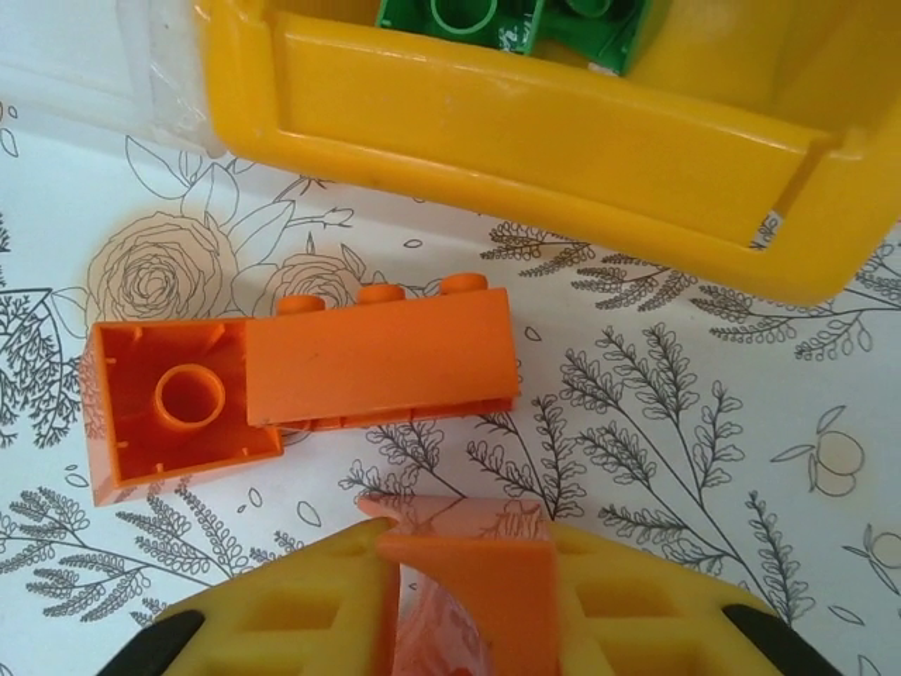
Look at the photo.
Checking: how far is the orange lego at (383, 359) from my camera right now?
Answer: around 9.5 cm
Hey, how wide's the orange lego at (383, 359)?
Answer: around 4.7 cm
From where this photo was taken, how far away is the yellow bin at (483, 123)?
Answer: around 9.7 cm
